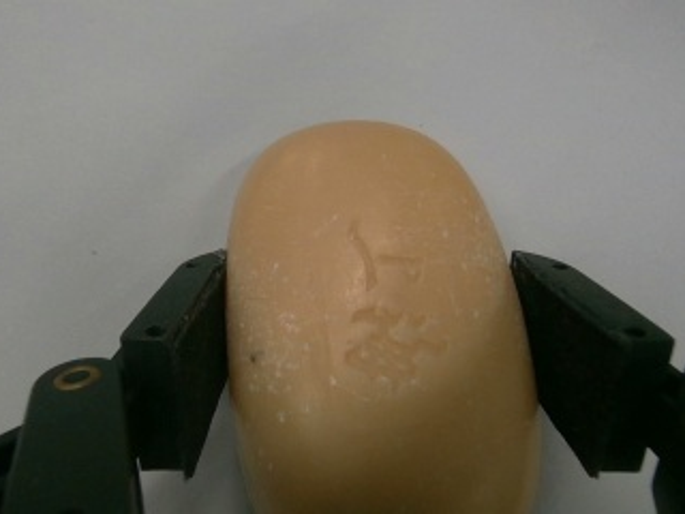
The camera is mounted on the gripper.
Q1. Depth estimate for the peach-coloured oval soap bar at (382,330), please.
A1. 7.1 cm

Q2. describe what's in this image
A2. A robot gripper's two dark fingers are on either side of a rounded, peach-orange object that looks like a bar of soap, with worn markings pressed into its top, against a plain light grey surface.

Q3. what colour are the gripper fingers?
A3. The gripper fingers are black.

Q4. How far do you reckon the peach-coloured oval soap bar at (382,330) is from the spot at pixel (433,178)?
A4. 3.2 cm

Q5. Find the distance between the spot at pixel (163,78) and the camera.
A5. 13.2 cm

